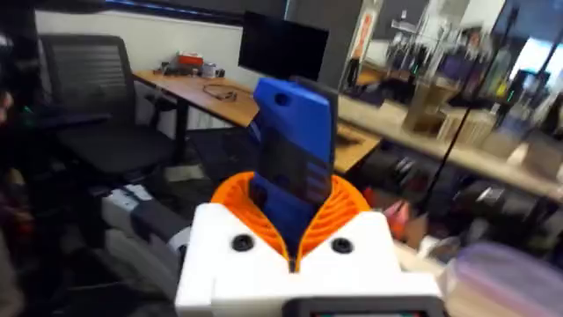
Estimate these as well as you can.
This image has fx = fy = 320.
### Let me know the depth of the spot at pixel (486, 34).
4.52 meters.

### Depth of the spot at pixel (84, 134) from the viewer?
1.62 meters.

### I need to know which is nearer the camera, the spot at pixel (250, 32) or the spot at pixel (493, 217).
The spot at pixel (250, 32).

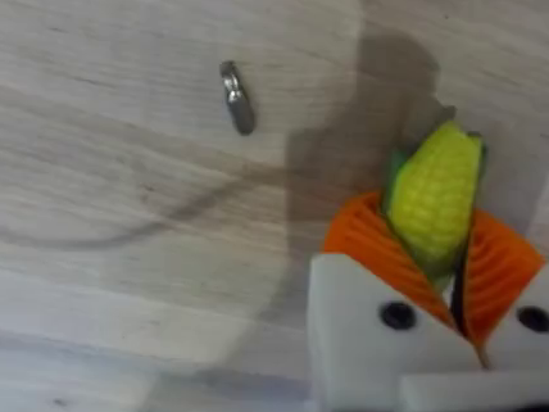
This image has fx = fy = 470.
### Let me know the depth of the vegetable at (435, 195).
0.17 meters.

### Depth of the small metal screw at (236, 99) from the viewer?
0.17 meters.

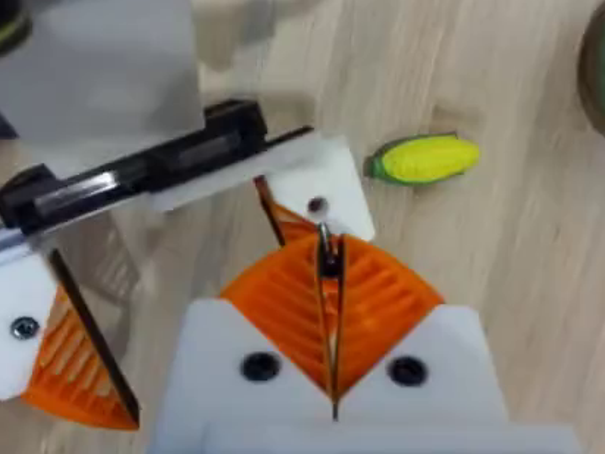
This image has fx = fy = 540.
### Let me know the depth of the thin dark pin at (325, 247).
0.19 meters.

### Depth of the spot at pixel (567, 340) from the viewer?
0.50 meters.

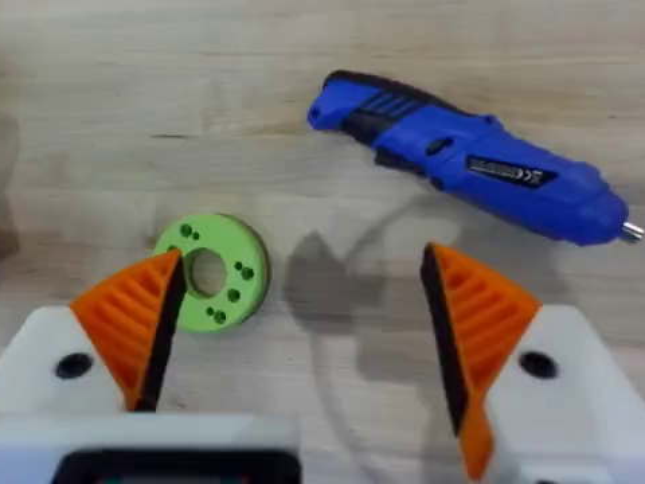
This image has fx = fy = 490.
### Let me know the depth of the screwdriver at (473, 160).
0.30 meters.

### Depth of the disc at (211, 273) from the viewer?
0.38 meters.

